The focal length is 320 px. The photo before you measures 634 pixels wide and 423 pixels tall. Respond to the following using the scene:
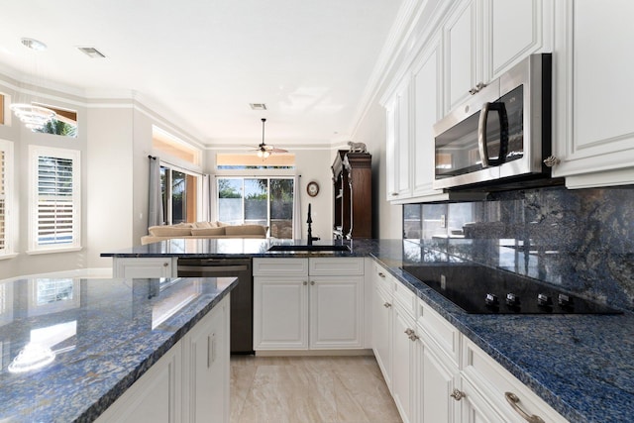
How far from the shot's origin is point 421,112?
204 cm

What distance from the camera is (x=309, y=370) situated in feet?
8.11

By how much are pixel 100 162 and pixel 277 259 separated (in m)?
4.18

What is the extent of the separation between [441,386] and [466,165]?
914mm

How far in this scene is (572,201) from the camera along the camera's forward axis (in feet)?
3.98

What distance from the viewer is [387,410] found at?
1.98 m

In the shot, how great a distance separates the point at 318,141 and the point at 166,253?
6.15 m

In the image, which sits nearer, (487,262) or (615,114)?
(615,114)

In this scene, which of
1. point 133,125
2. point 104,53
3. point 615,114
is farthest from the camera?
point 133,125

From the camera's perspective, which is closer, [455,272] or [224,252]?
[455,272]

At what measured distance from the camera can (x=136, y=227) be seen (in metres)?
5.18

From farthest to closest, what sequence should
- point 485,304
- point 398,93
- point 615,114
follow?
point 398,93, point 485,304, point 615,114

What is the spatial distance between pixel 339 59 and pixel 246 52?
1096 mm

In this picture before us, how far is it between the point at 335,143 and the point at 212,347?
23.9 feet

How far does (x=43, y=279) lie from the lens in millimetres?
1351

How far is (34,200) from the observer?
14.9ft

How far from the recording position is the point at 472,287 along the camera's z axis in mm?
1356

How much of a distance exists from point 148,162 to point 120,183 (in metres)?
0.65

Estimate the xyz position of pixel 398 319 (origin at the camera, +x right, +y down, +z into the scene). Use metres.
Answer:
(0.45, 0.60, 1.76)

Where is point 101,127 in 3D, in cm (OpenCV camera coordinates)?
(-344, -135, 505)

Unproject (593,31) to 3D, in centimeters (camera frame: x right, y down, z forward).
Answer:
(70, -46, 80)

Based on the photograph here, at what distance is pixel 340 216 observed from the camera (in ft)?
19.8

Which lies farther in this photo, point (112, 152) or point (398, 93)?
point (112, 152)
